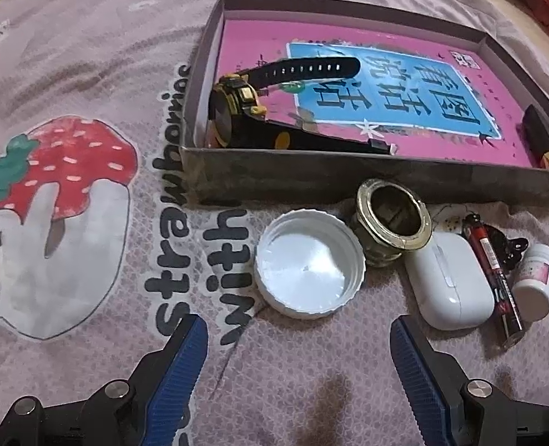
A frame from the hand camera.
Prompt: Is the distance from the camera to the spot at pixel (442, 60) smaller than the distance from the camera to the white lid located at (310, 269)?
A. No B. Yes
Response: A

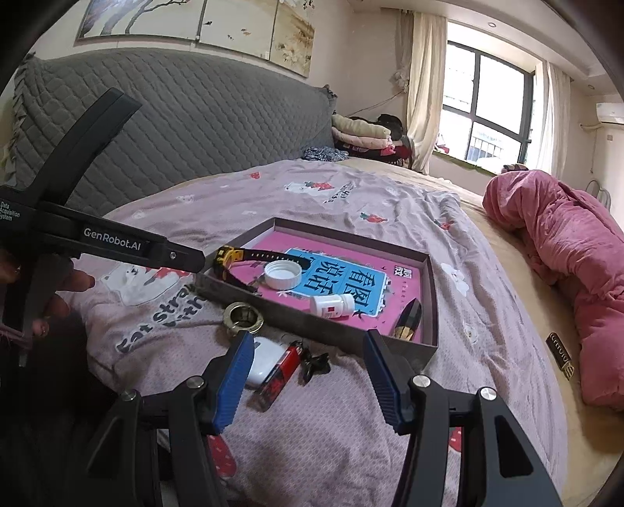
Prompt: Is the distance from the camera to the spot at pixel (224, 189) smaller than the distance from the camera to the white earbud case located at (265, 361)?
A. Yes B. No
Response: B

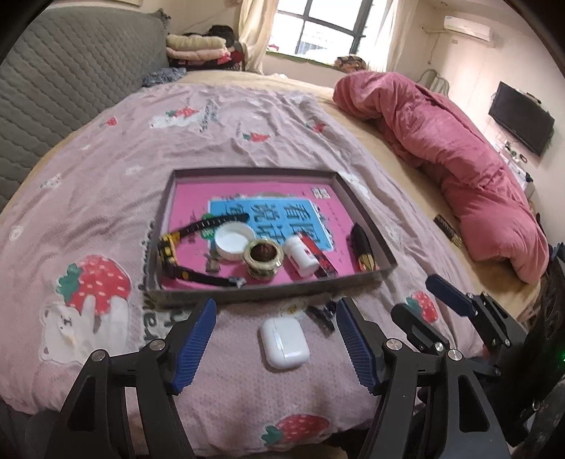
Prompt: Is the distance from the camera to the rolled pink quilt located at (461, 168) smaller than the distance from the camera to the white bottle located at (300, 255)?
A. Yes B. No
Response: B

